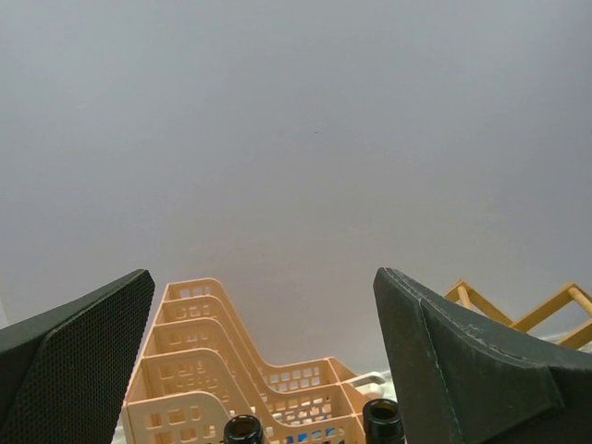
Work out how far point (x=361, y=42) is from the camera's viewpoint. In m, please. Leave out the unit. 0.68
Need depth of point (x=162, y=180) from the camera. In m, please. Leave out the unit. 0.66
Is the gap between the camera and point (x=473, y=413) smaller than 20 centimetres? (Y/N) Y
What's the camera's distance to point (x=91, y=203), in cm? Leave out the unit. 64
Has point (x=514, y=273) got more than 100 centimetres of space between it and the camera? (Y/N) N
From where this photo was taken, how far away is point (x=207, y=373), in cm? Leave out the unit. 43
